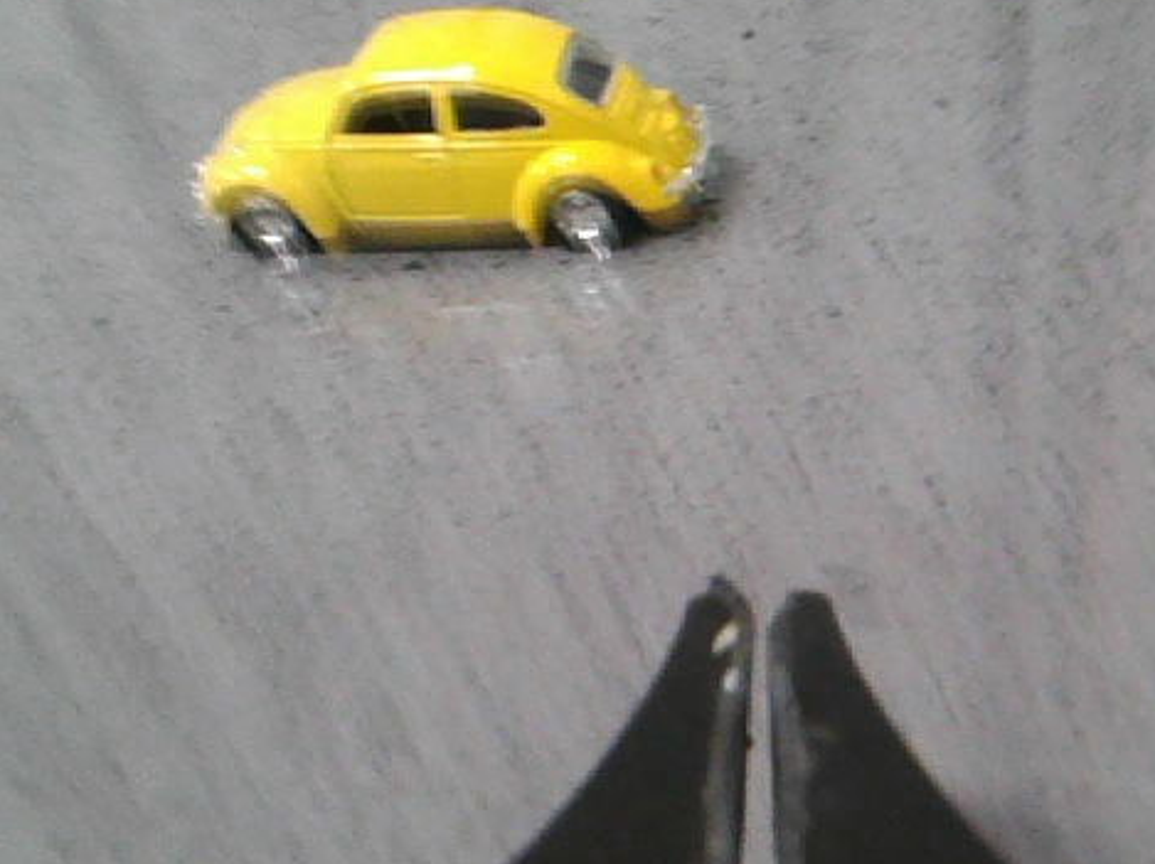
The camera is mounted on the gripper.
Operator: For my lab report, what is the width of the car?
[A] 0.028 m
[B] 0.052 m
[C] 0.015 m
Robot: B
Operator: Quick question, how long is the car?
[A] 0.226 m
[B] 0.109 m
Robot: B
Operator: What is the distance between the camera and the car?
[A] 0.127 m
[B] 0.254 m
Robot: B
